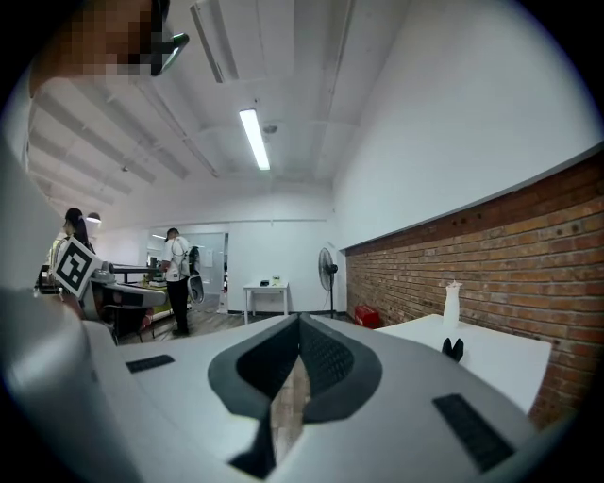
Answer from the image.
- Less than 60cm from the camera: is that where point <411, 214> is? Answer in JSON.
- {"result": false}
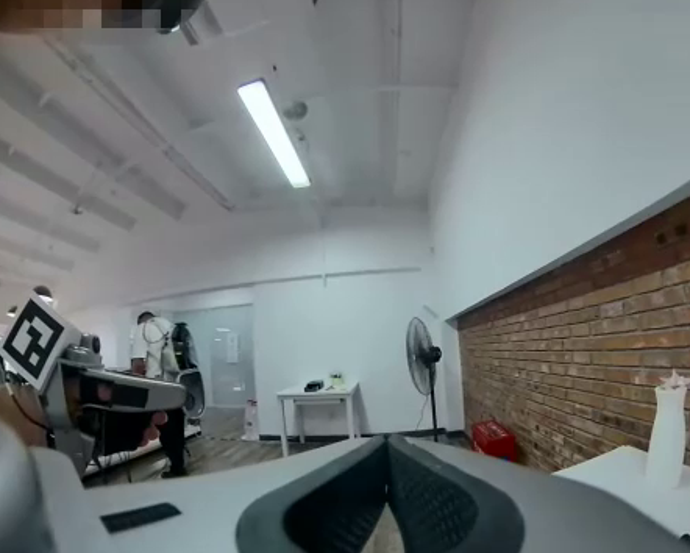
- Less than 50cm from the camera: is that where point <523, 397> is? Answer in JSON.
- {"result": false}
